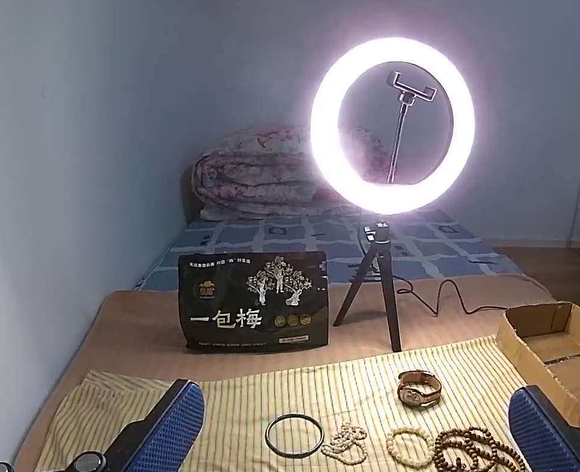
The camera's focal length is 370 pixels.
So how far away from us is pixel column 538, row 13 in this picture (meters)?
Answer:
1.477
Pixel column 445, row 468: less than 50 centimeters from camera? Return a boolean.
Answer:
true
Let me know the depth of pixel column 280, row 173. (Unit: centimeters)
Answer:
131.1
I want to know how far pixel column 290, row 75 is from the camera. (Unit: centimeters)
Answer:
164.8
